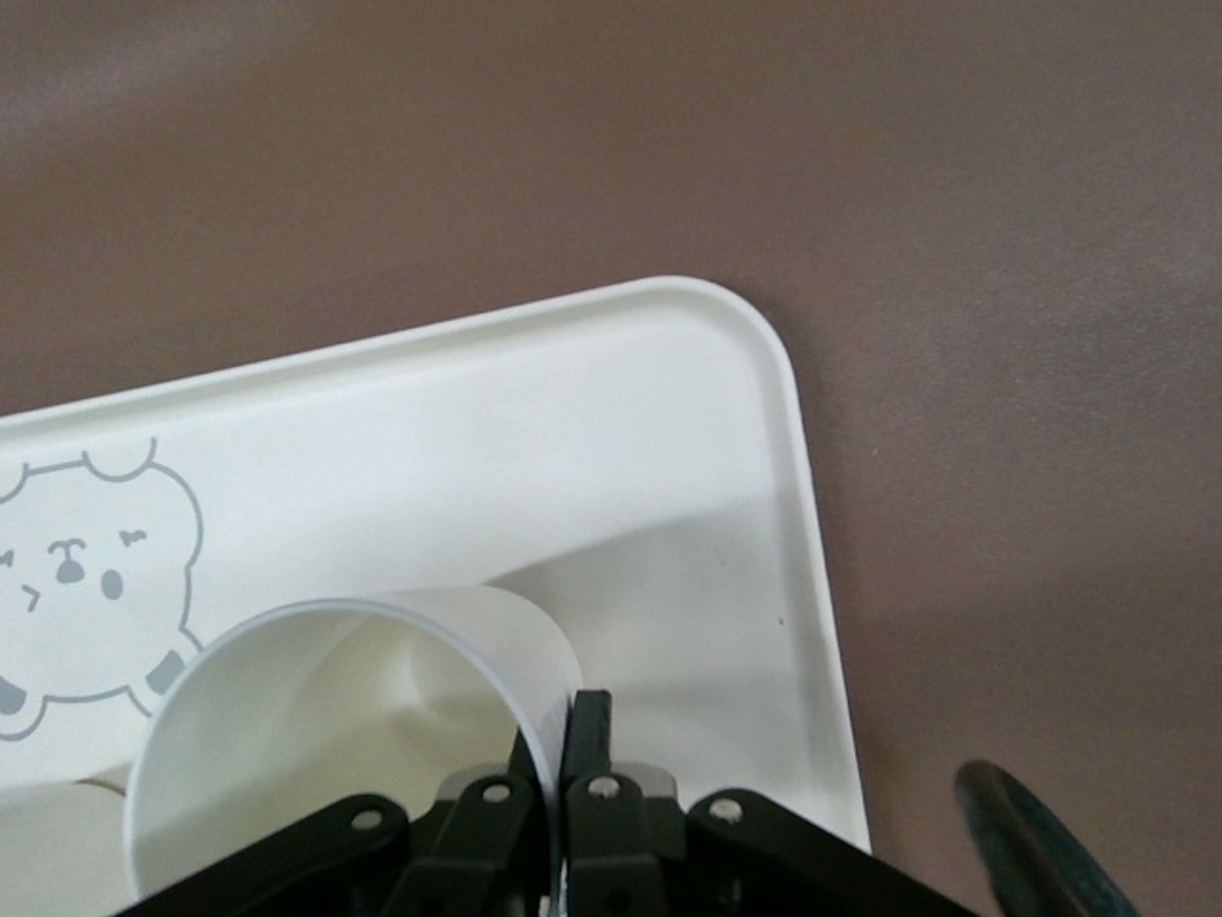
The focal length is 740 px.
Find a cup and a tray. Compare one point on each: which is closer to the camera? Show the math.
Cup: at (329, 698), depth ≈ 18.6 cm
Tray: at (592, 453), depth ≈ 20.8 cm
Comparison: 18.6 < 20.8
Closer: cup
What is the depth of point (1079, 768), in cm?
18.5
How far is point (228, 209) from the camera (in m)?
0.23
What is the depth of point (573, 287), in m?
0.21
